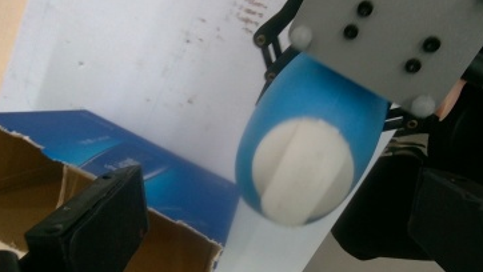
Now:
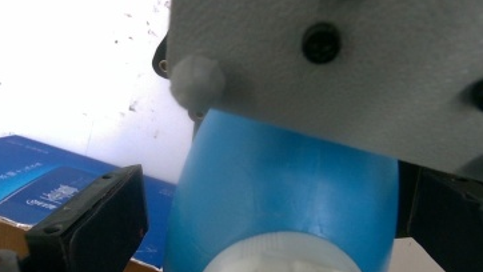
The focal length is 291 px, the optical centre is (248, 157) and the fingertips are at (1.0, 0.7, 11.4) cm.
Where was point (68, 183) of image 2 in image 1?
[133, 157]
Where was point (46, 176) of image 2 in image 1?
[115, 148]
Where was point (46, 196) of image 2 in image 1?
[117, 164]
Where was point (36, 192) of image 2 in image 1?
[110, 160]
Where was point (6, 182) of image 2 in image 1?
[87, 147]
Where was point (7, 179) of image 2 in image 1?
[88, 145]
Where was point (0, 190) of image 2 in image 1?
[85, 152]
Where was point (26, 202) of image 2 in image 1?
[104, 165]
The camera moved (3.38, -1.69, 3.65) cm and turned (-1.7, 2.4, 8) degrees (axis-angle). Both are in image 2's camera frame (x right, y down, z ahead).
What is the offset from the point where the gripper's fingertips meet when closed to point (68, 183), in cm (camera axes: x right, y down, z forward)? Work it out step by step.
Match in image 1: (133, 157)
Lens distortion: small
Corrected for the turn = (133, 157) rotated by (1.7, -2.4, -8) degrees = (119, 165)
Parallax in x = 119 - 68 = 51 px
Pixels from centre = 119 - 248 = -129 px
Depth = (focal length · move right - pixels from centre · move ahead) / parallax = (291 · 3.38 - (-129) · 3.65) / 51 = (983.58 - (-470.85)) / 51 = 1454.43 / 51 = 28.5 cm
Right of the camera ≈ -17.8 cm
Down from the camera ≈ 2.5 cm
From the fingertips = (right, down, depth) - fingertips = (-17.8, 2.5, 28.5) - (1.0, 0.7, 11.4) = (-18.8, 1.8, 17.1) cm
Is that point where the fingertips would close? no
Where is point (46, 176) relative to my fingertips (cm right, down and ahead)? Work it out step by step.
Match in image 1: (115, 148)
Lens distortion: small
Corrected for the turn = (115, 148) rotated by (1.7, -2.4, -8) degrees = (99, 159)
Parallax in x = 99 - 46 = 53 px
Pixels from centre = 99 - 248 = -149 px
Depth = (focal length · move right - pixels from centre · move ahead) / parallax = (291 · 3.38 - (-149) · 3.65) / 53 = (983.58 - (-543.85)) / 53 = 1527.43 / 53 = 28.8 cm
Right of the camera ≈ -20.3 cm
Down from the camera ≈ 1.9 cm
From the fingertips = (right, down, depth) - fingertips = (-20.3, 1.9, 28.8) - (1.0, 0.7, 11.4) = (-21.3, 1.2, 17.4) cm
Is that point where the fingertips would close? no
